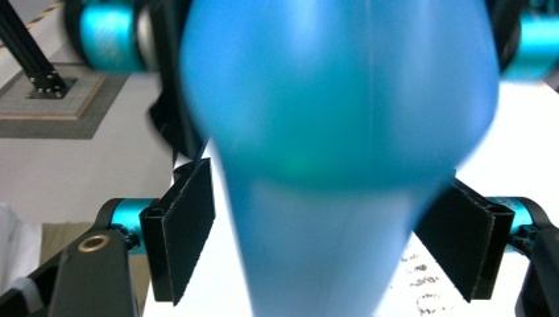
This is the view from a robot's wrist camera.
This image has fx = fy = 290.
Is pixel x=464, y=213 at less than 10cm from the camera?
Yes.
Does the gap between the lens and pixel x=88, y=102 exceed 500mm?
Yes.
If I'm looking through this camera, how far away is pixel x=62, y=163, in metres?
0.991
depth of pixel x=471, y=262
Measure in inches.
2.6
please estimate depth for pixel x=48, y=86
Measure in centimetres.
112.4
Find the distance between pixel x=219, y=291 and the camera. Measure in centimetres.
23.9
